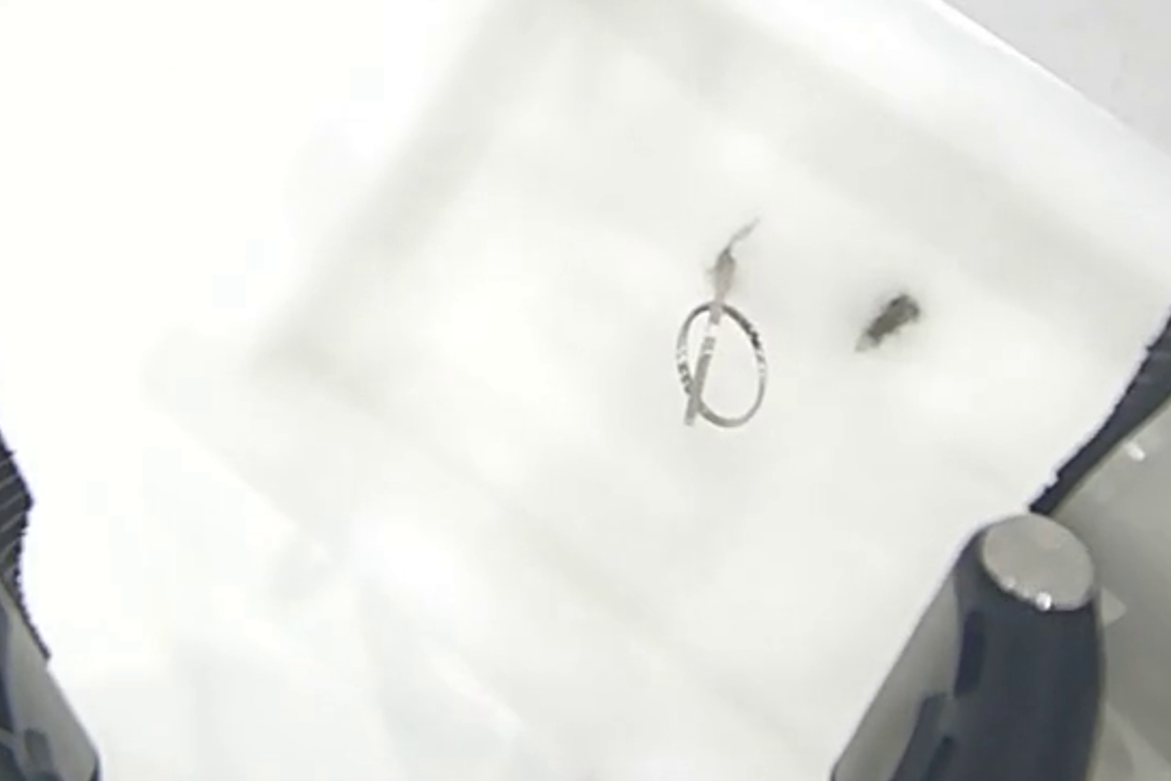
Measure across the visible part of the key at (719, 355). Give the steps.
Real span ~ 3.8 cm
Opposite edges: (712, 261), (726, 431)
Span in pixels = sqrt((726 - 712)**2 + (431 - 261)**2) = 171 px
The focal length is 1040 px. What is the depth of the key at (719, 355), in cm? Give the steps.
Distance from the camera = focal length * real span / span in pixels = 1040 * 3.8 / 171 = 23.1 cm
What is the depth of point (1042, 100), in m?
0.202
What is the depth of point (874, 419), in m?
0.224
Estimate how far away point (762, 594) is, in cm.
22.9
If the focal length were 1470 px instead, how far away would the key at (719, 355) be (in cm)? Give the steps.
Distance from the camera = focal length * real span / span in pixels = 1470 * 3.8 / 171 = 32.7 cm
